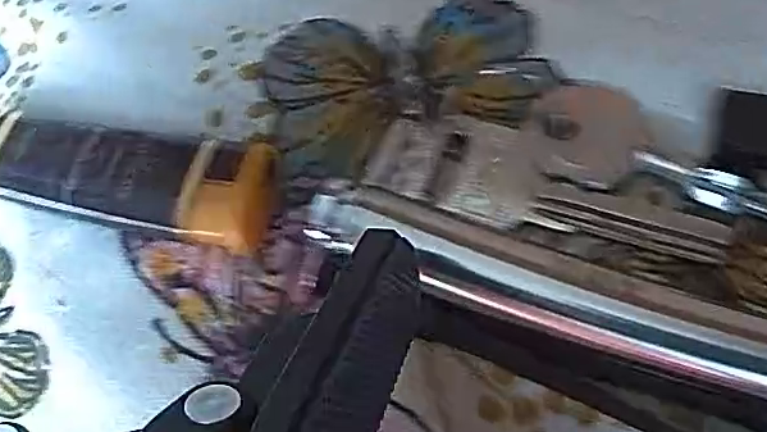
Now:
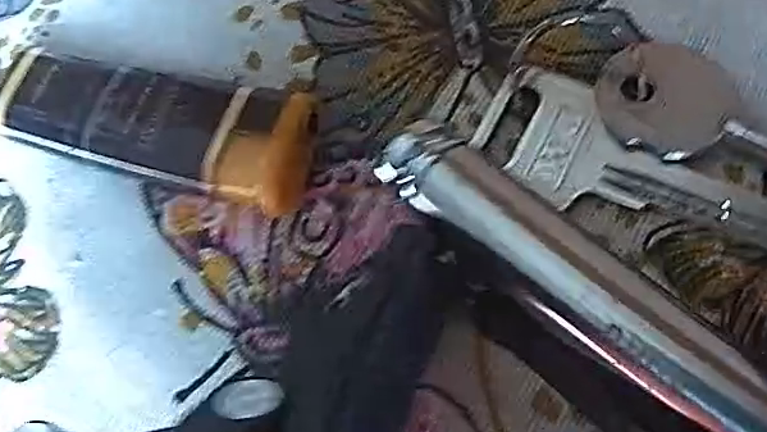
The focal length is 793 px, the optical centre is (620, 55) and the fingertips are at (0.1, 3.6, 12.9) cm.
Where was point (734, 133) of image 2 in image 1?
[649, 163]
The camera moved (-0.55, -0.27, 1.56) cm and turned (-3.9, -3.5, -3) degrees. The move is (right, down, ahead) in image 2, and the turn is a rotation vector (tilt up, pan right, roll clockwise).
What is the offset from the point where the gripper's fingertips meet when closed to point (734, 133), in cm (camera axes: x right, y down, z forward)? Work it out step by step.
Match in image 1: (649, 163)
Lens distortion: small
Corrected for the turn = (649, 163) rotated by (3.9, 3.5, 3) degrees = (693, 111)
Parallax in x = 693 − 734 = -41 px
Pixels from centre = 693 − 620 = 73 px
Depth = (focal length × move right − pixels from centre × move ahead) ÷ parallax = (793 × (-0.55) − 73 × 1.56) ÷ (-41) = (-436.15 − 113.88) ÷ (-41) = -550.03 ÷ (-41) = 13.4 cm
Right of the camera = (x − centre x) × depth ÷ focal length = (734 − 620) × 13.4 ÷ 793 = 1.9 cm
Down from the camera = (y − centre y) × depth ÷ focal length = (133 − 55) × 13.4 ÷ 793 = 1.3 cm
From the fingertips = (right, down, depth) − fingertips = (1.9, 1.3, 13.4) − (0.1, 3.6, 12.9) = (1.8, -2.3, 0.5) cm
Between the fingers? no
